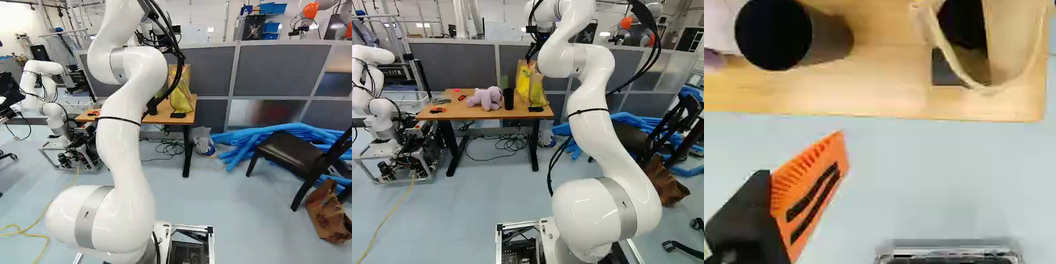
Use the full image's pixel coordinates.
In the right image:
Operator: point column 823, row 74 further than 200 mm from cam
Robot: yes
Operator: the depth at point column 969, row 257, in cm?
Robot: It's 124.0 cm away.
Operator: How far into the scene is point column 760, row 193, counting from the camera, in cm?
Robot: The camera is 11.1 cm from point column 760, row 193.
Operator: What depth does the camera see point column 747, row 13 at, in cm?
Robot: Approximately 39.7 cm.
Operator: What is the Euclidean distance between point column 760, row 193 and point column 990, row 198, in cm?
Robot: roughly 124.9 cm
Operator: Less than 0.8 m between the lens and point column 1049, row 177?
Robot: no
